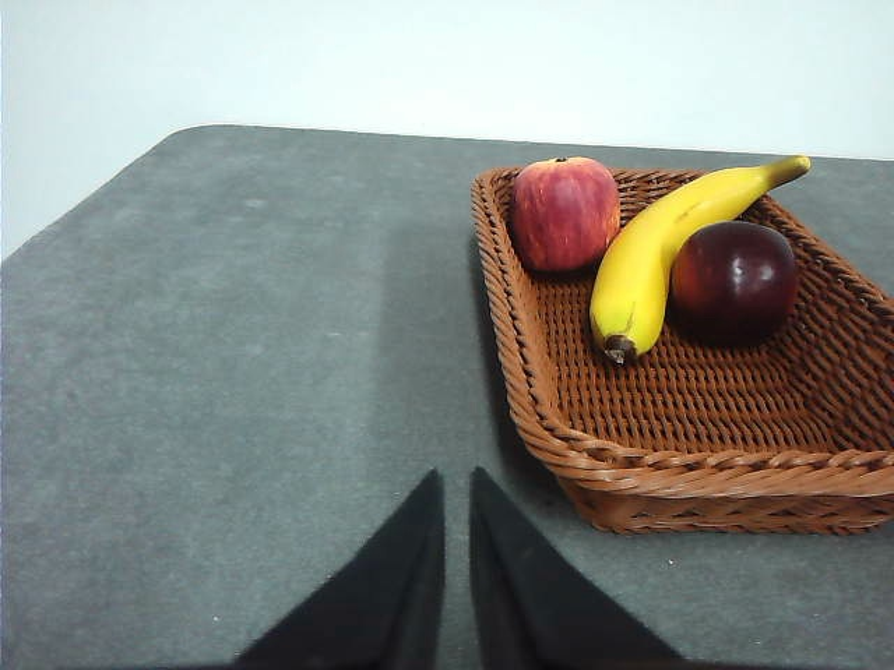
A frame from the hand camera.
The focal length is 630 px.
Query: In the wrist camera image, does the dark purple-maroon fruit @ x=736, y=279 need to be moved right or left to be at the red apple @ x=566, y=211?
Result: left
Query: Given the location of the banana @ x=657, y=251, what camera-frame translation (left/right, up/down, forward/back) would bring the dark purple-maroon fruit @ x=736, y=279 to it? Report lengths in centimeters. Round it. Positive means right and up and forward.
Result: -3, +2, +4
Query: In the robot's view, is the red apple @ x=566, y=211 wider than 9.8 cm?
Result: no
